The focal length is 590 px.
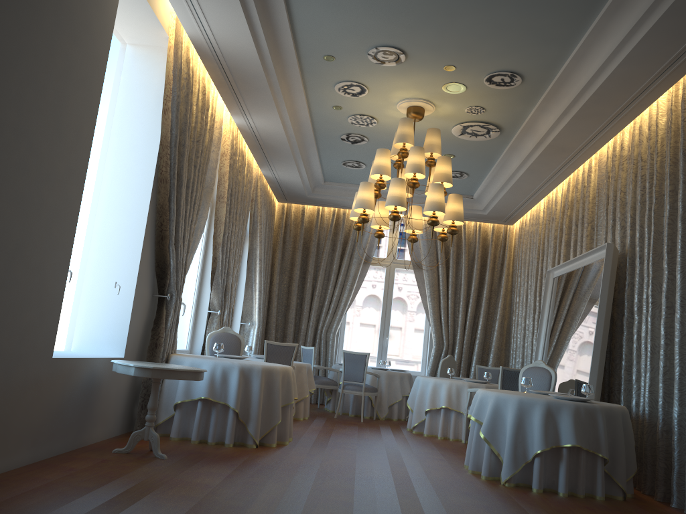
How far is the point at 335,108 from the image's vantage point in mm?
8085

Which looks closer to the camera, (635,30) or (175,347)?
(635,30)

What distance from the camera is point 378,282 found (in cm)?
1920

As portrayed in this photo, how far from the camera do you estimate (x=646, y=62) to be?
18.5 feet

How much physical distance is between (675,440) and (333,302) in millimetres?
7482

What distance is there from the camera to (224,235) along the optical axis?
8653 mm

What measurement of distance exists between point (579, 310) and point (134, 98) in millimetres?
5845

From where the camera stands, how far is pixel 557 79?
6.55 meters

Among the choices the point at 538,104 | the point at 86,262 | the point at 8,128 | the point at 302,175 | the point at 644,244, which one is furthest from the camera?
the point at 302,175

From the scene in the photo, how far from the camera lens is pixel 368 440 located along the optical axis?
297 inches

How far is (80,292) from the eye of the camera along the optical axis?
595 centimetres

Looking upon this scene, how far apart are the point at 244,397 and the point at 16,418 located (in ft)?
7.93

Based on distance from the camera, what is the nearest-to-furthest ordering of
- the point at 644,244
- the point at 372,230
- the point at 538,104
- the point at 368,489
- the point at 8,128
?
1. the point at 8,128
2. the point at 368,489
3. the point at 644,244
4. the point at 538,104
5. the point at 372,230

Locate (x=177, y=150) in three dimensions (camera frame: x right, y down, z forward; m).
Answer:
(-1.74, -1.12, 6.25)

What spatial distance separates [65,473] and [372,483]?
2.35 m

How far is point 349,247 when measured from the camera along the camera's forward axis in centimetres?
1239

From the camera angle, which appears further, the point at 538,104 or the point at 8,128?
the point at 538,104

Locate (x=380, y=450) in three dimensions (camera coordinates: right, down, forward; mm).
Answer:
(435, 2221, 6826)

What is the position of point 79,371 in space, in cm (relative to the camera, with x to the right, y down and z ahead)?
(-219, 95, 494)

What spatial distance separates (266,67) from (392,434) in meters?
5.16

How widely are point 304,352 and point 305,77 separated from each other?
519 cm

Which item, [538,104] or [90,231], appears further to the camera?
[538,104]

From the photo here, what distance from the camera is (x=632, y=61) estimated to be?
5.63 meters
